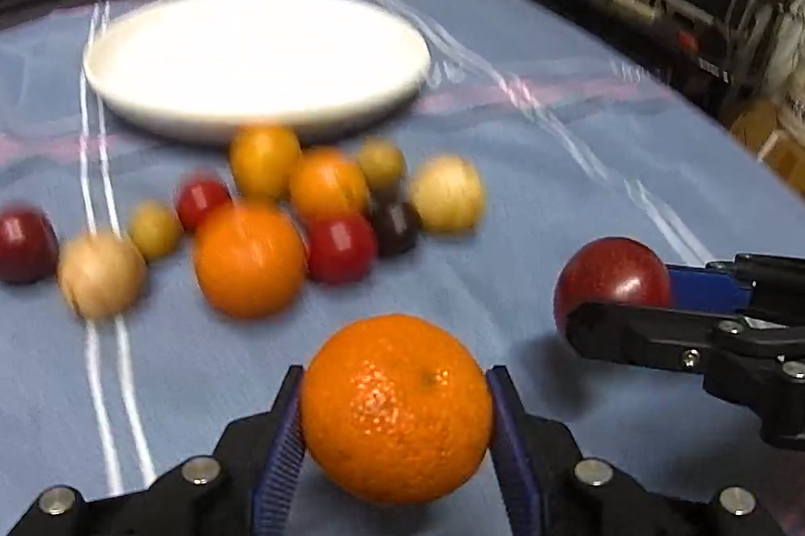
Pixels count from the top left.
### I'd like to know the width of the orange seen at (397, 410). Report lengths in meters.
0.041 m

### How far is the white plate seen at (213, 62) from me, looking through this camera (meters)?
0.352 m

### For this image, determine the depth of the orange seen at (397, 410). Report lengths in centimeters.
9.4 cm

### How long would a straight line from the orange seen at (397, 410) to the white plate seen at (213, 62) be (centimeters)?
34.4 cm

